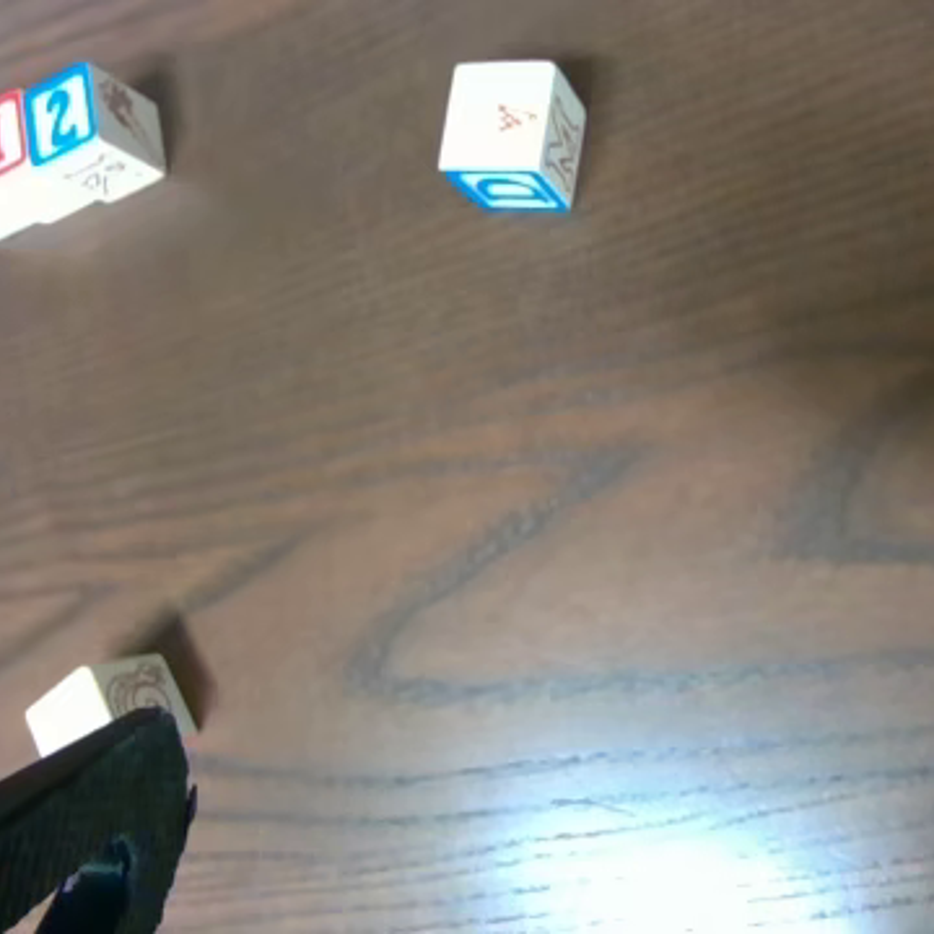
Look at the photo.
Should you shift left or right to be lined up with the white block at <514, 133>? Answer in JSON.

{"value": "left"}

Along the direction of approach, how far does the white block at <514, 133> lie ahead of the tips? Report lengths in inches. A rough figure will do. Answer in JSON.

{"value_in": 7}

